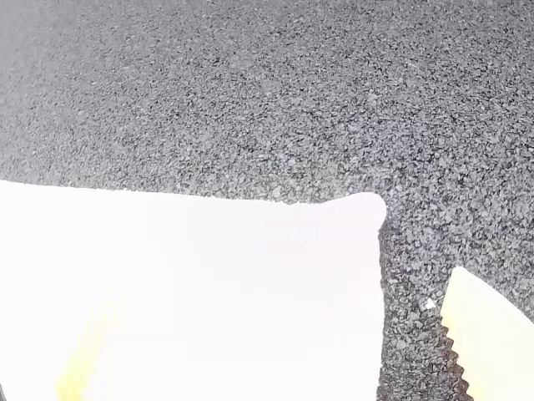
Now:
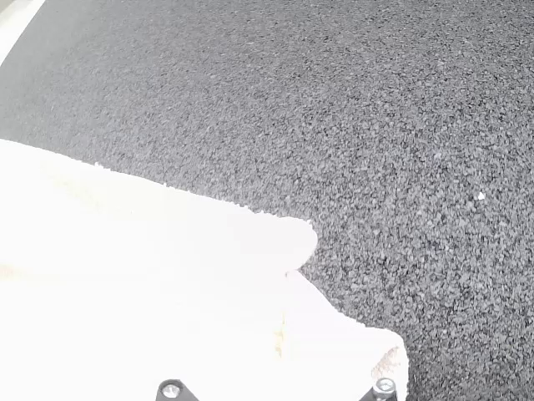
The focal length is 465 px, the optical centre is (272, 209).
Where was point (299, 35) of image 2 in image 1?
[184, 57]
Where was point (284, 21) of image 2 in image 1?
[168, 38]
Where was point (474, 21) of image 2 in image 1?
[422, 35]
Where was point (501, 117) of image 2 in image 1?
[461, 180]
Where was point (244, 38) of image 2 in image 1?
[119, 62]
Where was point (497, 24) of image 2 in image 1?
[455, 40]
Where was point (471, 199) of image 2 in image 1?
[416, 308]
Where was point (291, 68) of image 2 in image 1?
[170, 102]
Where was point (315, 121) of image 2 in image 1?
[194, 182]
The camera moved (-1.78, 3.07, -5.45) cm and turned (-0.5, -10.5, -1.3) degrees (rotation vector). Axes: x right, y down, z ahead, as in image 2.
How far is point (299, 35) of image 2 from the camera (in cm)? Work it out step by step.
Match in image 1: (184, 57)
Lens distortion: too large to triangulate
Depth by eye ≈ 25.2 cm
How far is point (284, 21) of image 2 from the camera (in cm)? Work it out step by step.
Match in image 1: (168, 38)
Lens distortion: too large to triangulate
Depth by eye ≈ 26.5 cm
